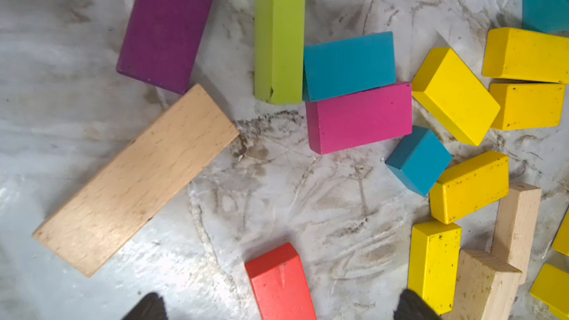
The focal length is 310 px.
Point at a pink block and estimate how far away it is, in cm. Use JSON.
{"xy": [359, 119], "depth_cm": 16.8}
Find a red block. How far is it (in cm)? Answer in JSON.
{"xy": [284, 303], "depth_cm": 17.0}
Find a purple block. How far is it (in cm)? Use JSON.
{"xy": [172, 7], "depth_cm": 12.9}
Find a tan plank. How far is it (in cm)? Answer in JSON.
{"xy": [136, 181], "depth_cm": 13.5}
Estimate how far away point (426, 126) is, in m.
0.203
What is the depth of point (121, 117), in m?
0.142
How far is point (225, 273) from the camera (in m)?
0.172
